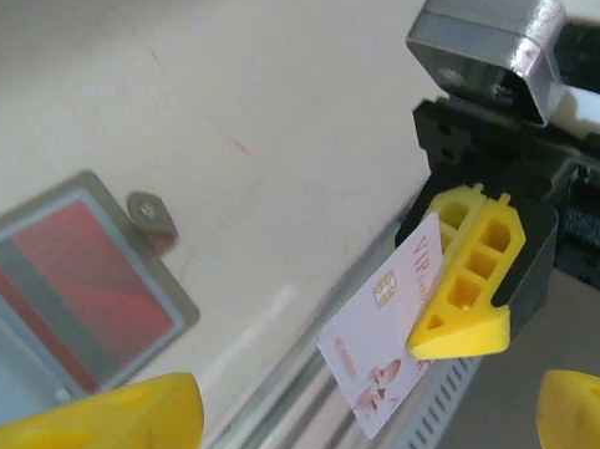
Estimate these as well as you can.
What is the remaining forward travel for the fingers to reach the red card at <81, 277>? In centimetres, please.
Approx. 14.0 centimetres
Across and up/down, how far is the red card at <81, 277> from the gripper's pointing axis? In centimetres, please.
Left by 14.6 centimetres / down by 6.5 centimetres
